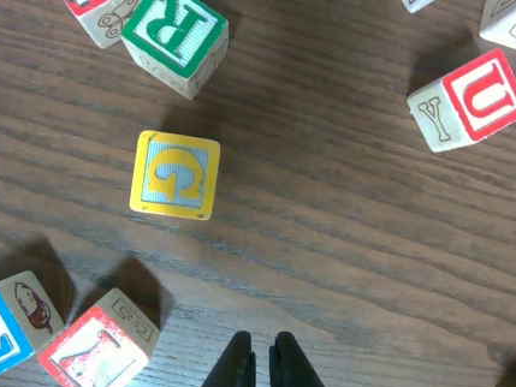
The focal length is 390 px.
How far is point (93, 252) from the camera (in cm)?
17.1
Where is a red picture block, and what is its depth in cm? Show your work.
Pixel: (94, 352)
Edge pixels: (75, 321), (131, 379)
Apparent size = √((131 - 75)² + (379 - 321)²) = 81 px
Real size ≈ 3.0 cm
Depth = focal length · real size / apparent size = 390 · 3.0 / 81 = 14.4 cm
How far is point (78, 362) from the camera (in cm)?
14.3
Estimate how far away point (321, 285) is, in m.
0.184
